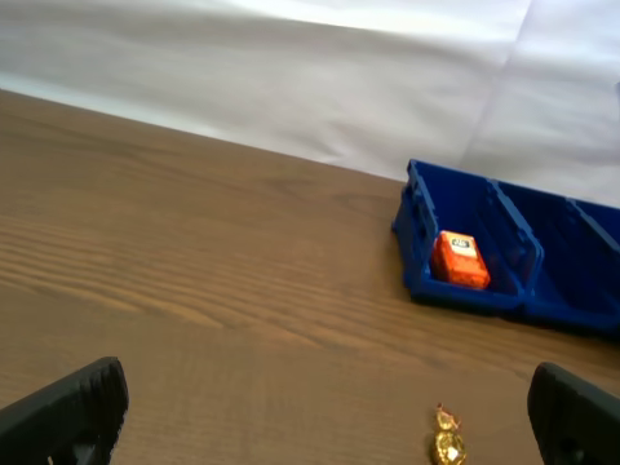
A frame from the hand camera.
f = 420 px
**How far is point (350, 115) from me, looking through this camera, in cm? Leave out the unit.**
56.7

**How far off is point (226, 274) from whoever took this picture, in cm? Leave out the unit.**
37.4

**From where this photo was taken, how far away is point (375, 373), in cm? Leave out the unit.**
31.5

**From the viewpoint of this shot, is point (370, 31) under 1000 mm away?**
yes

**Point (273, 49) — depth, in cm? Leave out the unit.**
53.3

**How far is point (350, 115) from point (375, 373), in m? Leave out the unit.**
0.366

